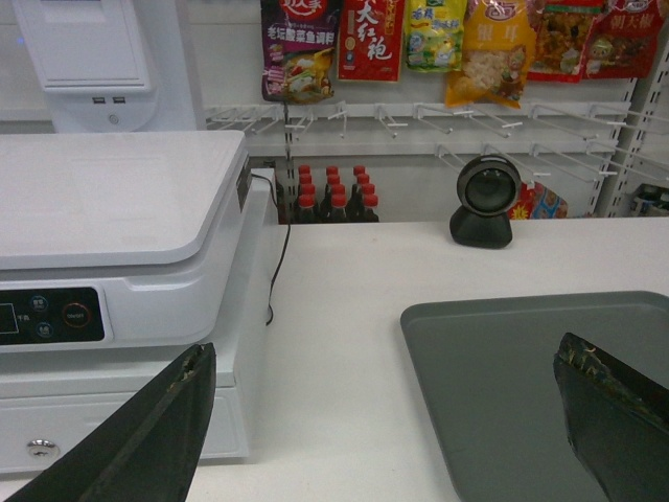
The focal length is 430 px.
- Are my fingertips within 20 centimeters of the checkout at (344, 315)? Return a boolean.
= False
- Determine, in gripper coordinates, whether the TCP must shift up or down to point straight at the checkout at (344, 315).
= Down
